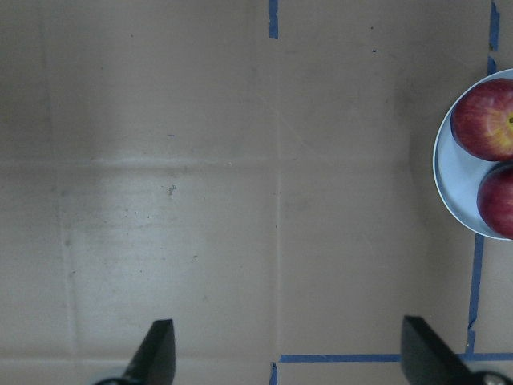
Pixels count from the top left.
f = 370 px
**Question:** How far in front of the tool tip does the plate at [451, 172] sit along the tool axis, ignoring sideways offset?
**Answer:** 10.1 in

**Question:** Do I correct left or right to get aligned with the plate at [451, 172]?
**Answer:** right

